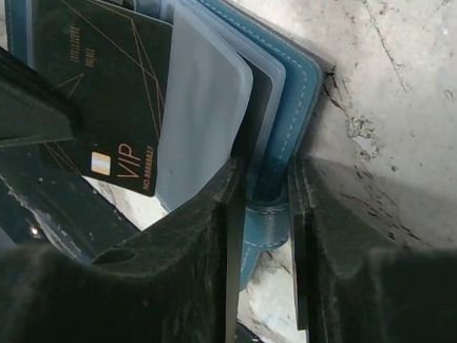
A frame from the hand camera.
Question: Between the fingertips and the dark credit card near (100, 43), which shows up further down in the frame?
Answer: The fingertips.

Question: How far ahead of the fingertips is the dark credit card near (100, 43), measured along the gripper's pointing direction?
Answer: Around 2.0 inches.

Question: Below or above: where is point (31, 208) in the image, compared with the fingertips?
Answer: Below.

